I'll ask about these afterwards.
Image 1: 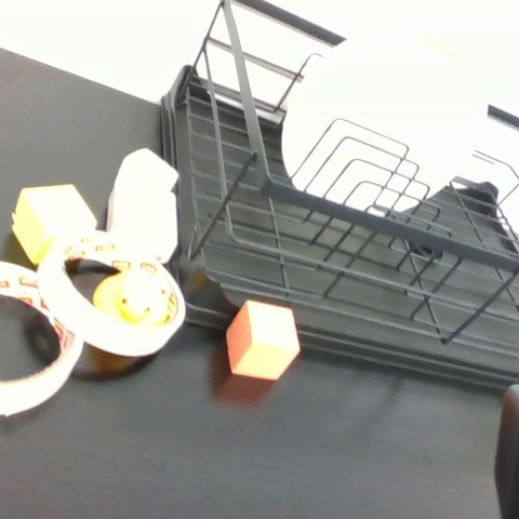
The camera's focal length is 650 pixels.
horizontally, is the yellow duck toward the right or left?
left
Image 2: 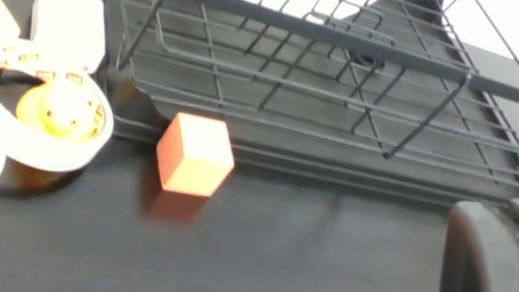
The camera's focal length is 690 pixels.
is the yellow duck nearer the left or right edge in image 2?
left
